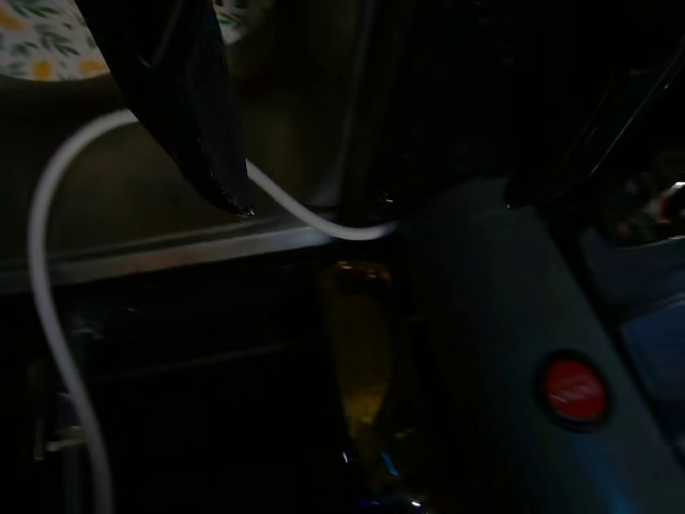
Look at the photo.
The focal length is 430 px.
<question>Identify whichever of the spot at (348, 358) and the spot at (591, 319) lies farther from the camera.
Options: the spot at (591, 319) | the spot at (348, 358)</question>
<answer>the spot at (348, 358)</answer>
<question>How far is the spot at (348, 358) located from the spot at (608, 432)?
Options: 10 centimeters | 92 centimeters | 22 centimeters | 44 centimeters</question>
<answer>22 centimeters</answer>
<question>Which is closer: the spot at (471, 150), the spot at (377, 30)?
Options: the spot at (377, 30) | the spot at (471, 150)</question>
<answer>the spot at (377, 30)</answer>
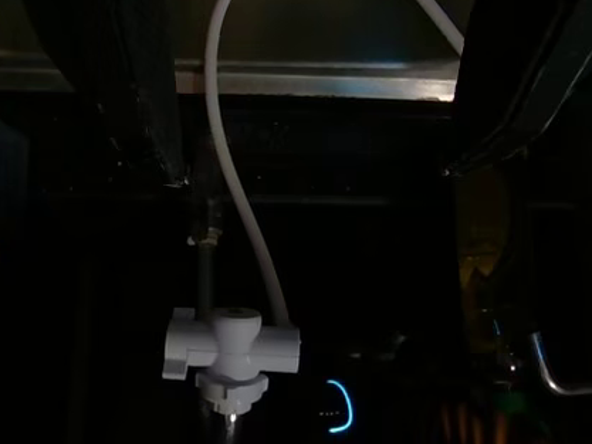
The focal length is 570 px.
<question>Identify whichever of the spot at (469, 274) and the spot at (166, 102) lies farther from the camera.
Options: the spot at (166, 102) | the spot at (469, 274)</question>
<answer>the spot at (469, 274)</answer>
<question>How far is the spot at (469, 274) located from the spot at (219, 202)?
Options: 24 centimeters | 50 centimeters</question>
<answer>24 centimeters</answer>
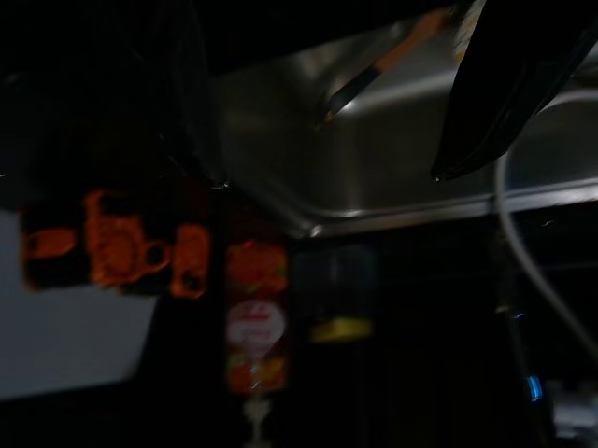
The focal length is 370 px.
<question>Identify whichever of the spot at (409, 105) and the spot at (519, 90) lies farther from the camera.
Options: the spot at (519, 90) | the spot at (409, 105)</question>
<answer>the spot at (409, 105)</answer>
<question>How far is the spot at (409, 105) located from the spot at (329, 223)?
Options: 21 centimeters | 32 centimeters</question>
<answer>21 centimeters</answer>
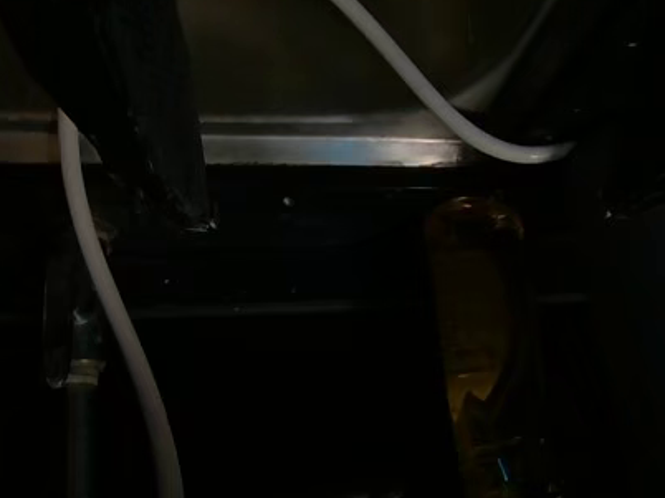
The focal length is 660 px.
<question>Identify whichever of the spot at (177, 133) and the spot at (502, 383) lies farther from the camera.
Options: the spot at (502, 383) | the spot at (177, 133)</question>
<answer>the spot at (502, 383)</answer>
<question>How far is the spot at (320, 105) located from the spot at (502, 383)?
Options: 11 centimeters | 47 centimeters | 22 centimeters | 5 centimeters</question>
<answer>22 centimeters</answer>
